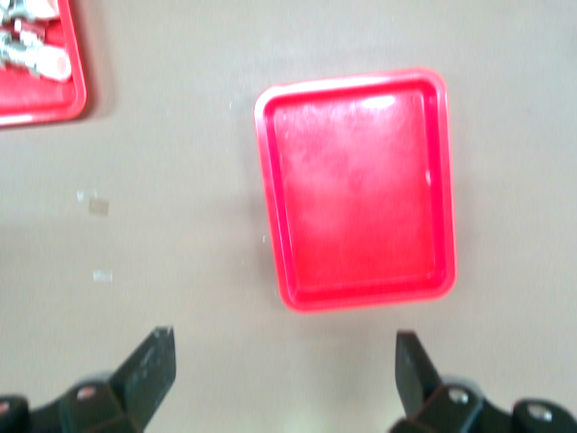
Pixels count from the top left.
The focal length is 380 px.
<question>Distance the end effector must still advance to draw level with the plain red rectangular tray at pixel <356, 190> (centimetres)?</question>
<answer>40.4 cm</answer>
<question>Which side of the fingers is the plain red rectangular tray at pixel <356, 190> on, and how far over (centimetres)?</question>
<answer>7.8 cm right</answer>
